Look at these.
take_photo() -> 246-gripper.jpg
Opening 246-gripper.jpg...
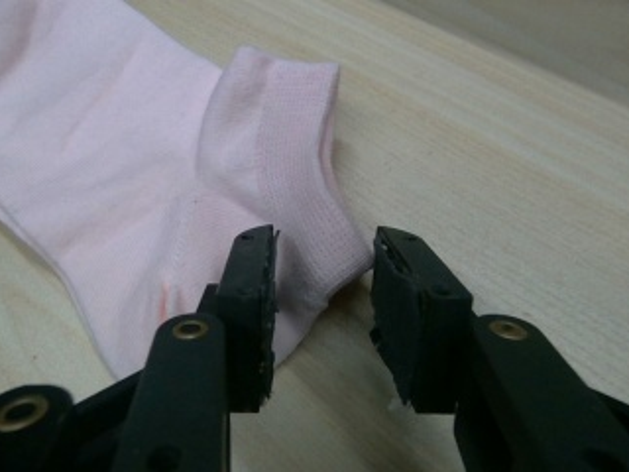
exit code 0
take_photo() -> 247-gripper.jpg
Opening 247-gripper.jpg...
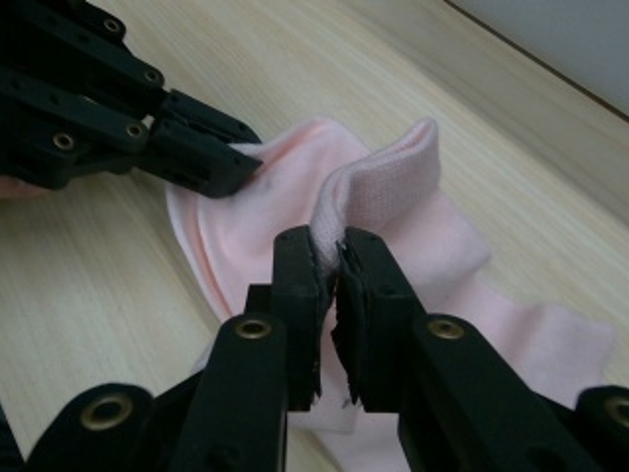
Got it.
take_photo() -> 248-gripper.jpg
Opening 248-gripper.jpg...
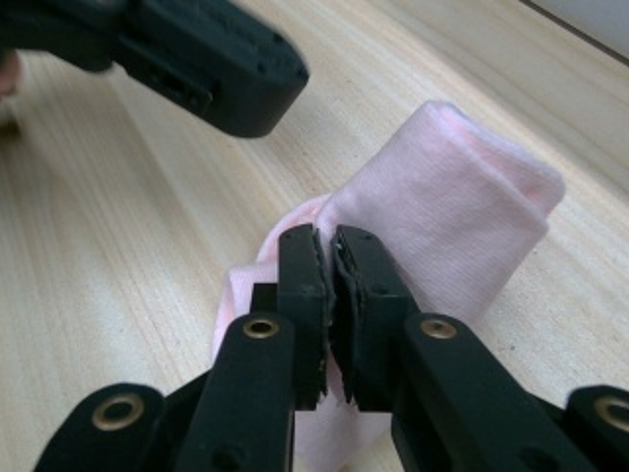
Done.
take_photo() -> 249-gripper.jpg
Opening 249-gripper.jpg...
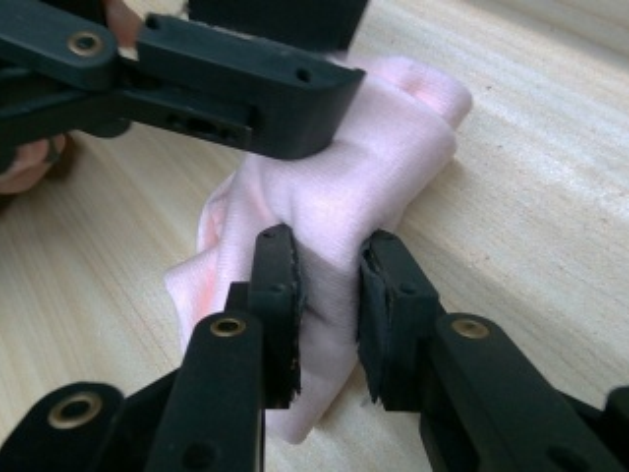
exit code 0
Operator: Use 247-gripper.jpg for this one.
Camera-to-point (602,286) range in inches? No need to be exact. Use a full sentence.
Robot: The z-distance from the camera to point (602,286) is 6 inches.
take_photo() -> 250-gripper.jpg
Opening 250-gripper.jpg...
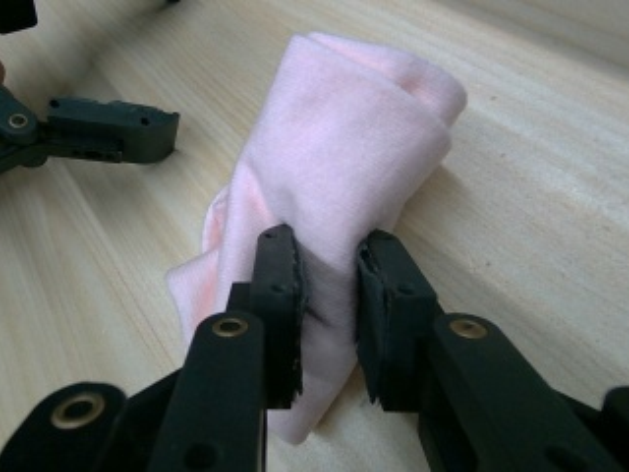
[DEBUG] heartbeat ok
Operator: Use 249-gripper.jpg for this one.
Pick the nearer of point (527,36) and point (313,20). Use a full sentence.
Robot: Of point (527,36) and point (313,20), the camera is closer to point (313,20).
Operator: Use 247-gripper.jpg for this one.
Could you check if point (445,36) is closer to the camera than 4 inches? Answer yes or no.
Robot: No.
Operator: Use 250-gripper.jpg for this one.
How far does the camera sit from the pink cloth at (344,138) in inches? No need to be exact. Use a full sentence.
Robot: The depth of the pink cloth at (344,138) is 3 inches.
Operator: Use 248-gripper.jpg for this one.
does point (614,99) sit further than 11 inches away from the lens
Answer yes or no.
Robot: No.
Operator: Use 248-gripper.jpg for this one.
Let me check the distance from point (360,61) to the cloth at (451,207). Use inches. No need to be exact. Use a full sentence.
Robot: distance from point (360,61) to the cloth at (451,207) is roughly 4 inches
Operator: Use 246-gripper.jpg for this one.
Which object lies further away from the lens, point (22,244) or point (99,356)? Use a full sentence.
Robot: Of point (22,244) and point (99,356), the more remote from the camera is point (22,244).
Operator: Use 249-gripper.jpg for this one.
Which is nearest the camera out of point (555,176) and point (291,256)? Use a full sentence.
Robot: Between point (555,176) and point (291,256), the lens is nearest to point (291,256).
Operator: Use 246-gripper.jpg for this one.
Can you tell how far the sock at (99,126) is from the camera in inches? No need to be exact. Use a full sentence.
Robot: The depth of the sock at (99,126) is 5 inches.
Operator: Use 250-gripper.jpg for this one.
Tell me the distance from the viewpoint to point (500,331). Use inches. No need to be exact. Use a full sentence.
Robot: The camera sees point (500,331) at a depth of 3 inches.
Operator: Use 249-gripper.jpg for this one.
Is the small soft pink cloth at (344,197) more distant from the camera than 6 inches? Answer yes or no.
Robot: No.
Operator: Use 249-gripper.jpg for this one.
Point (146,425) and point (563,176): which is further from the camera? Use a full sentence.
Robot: Between point (146,425) and point (563,176), the one lying at greater depth is point (563,176).
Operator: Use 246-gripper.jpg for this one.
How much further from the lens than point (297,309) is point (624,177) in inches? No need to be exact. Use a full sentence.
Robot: Point (624,177) is more remote from the camera than point (297,309) by 1 inch.
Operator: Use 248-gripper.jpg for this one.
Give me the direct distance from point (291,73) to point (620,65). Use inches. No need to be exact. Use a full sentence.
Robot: The distance from point (291,73) to point (620,65) is 5 inches.
